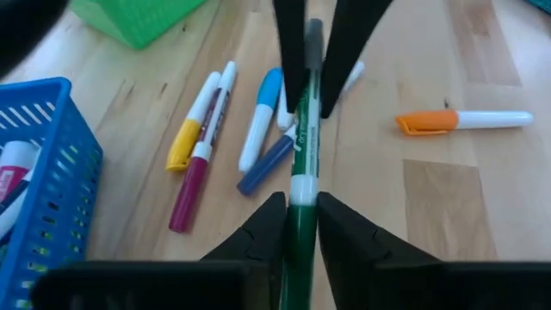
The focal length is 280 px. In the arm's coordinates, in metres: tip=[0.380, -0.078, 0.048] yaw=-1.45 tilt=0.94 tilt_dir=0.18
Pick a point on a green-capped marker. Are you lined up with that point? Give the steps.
Green-capped marker: at (301, 215)
Spot straight below the gripper: (303, 206)
Offset right in the picture ≈ -0.001 m
Offset up in the picture ≈ -0.008 m
Picture right, in the arm's axes = (cos(yaw), sin(yaw)) = (cos(-1.45), sin(-1.45)) = (0.121, -0.993)
Picture up, in the arm's axes = (-sin(yaw), cos(yaw)) = (0.993, 0.121)
Move = offset right · picture right + offset up · picture up = -0.001 · (0.121, -0.993) + (-0.008) · (0.993, 0.121) = (-0.008, 0.000) m
Goal = tip + move = (0.380, -0.078) + (-0.008, 0.000) = (0.372, -0.078) m
Length of the move = √((-0.008)² + 0.000²) = 0.008 m
Lined up (within 0.02 m)? 0.008 < 0.02, so yes
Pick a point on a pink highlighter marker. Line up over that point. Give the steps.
Pink highlighter marker: at (186, 201)
Spot straight below the gripper: (303, 206)
Offset right in the picture ≈ -0.068 m
Offset up in the picture ≈ 0.023 m
Picture right, in the arm's axes = (cos(yaw), sin(yaw)) = (cos(-1.45), sin(-1.45)) = (0.121, -0.993)
Picture up, in the arm's axes = (-sin(yaw), cos(yaw)) = (0.993, 0.121)
Move = offset right · picture right + offset up · picture up = -0.068 · (0.121, -0.993) + 0.023 · (0.993, 0.121) = (0.015, 0.070) m
Goal = tip + move = (0.380, -0.078) + (0.015, 0.070) = (0.395, -0.008) m
Length of the move = √(0.015² + 0.070²) = 0.072 m
Already lined up (within 0.02 m)? 0.072 ≥ 0.02, so no
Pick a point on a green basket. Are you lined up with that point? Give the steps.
Green basket: at (134, 21)
Spot straight below the gripper: (303, 206)
Offset right in the picture ≈ -0.128 m
Offset up in the picture ≈ 0.172 m
Picture right, in the arm's axes = (cos(yaw), sin(yaw)) = (cos(-1.45), sin(-1.45)) = (0.121, -0.993)
Picture up, in the arm's axes = (-sin(yaw), cos(yaw)) = (0.993, 0.121)
Move = offset right · picture right + offset up · picture up = -0.128 · (0.121, -0.993) + 0.172 · (0.993, 0.121) = (0.155, 0.148) m
Goal = tip + move = (0.380, -0.078) + (0.155, 0.148) = (0.535, 0.070) m
Length of the move = √(0.155² + 0.148²) = 0.214 m
Lined up (within 0.02 m)? 0.214 ≥ 0.02, so no
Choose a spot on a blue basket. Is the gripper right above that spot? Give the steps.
Blue basket: at (40, 117)
Spot straight below the gripper: (303, 206)
Offset right in the picture ≈ -0.153 m
Offset up in the picture ≈ 0.066 m
Picture right, in the arm's axes = (cos(yaw), sin(yaw)) = (cos(-1.45), sin(-1.45)) = (0.121, -0.993)
Picture up, in the arm's axes = (-sin(yaw), cos(yaw)) = (0.993, 0.121)
Move = offset right · picture right + offset up · picture up = -0.153 · (0.121, -0.993) + 0.066 · (0.993, 0.121) = (0.047, 0.160) m
Goal = tip + move = (0.380, -0.078) + (0.047, 0.160) = (0.427, 0.082) m
Length of the move = √(0.047² + 0.160²) = 0.167 m
Lined up (within 0.02 m)? 0.167 ≥ 0.02, so no
